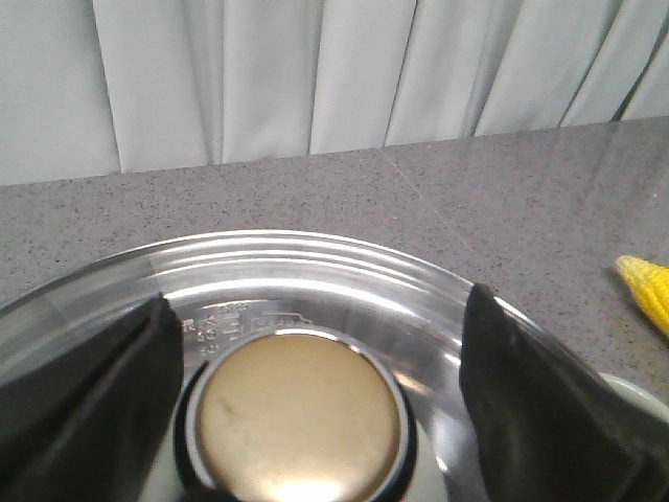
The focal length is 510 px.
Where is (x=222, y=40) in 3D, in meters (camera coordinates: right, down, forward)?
(-0.097, -0.161, 0.442)

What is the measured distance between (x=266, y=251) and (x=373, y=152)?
14.64 inches

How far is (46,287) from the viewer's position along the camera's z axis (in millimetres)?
182

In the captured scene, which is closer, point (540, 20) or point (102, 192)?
point (102, 192)

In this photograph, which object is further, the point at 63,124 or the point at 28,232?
the point at 63,124

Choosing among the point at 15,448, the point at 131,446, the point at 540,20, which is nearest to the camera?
the point at 15,448

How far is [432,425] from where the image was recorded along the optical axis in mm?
213

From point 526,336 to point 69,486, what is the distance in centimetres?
7.6

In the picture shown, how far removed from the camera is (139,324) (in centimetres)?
9.4

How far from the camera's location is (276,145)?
21.01 inches

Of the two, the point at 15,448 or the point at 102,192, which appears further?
the point at 102,192

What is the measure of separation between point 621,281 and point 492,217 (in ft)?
0.402

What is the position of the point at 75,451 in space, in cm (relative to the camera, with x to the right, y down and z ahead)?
(-3.5, 3.0, 7.0)

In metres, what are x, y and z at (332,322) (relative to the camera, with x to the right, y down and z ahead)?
(-0.001, 0.041, 0.222)

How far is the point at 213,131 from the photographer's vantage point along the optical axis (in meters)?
0.493

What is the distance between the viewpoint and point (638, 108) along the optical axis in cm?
72.8

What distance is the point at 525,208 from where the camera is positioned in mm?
520

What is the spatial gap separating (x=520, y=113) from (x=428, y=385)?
0.510 m

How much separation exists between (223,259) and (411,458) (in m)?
0.138

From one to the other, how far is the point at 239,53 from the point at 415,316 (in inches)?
12.76

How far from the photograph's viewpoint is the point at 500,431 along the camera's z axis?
0.092 metres

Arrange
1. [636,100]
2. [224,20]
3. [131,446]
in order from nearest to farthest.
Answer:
[131,446] → [224,20] → [636,100]

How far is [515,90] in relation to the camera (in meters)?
0.608
